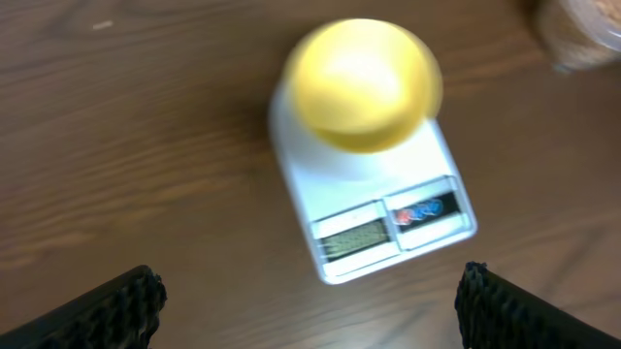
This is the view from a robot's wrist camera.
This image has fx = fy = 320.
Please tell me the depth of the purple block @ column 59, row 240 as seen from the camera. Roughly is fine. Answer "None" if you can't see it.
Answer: None
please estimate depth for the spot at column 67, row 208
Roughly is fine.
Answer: 317 mm
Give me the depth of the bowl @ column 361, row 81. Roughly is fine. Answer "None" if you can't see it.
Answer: 289 mm
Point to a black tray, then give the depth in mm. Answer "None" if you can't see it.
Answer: None
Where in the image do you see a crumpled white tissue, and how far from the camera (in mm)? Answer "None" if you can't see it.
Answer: None
